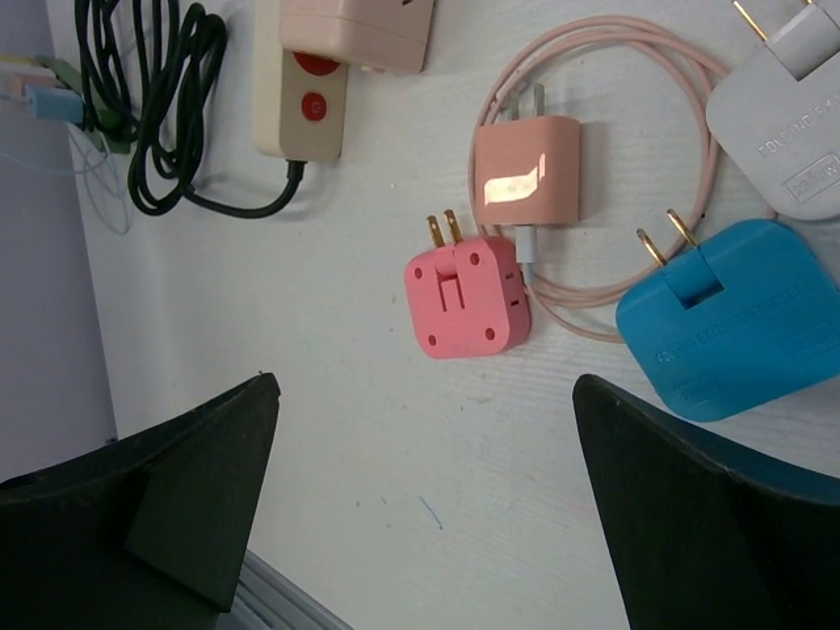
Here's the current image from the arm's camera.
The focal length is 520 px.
By the rule that equal-sized things look smaller with distance, which of two equal-sized objects at these positions would seem largest, the pink adapter at pixel column 467, row 295 or the white plug?
the white plug
Would pulling the pink adapter at pixel column 467, row 295 toward the white plug mean dragging it to the right in the image?
yes
If the light pink charger were pushed sideways until it fit snugly against the blue adapter at pixel column 727, row 323, which way would it travel in the photo, left or right?
right
Which way should the camera pan to bring the blue adapter at pixel column 727, row 323 to the centre of the view, right or left?
right
Which piece, left or right, would the white plug land in if the picture were sliced top to bottom at a point between the white plug and the pink adapter at pixel column 467, row 295?
right
Someone says the white plug is nearer to the camera than the pink adapter at pixel column 467, row 295. Are they right?
yes
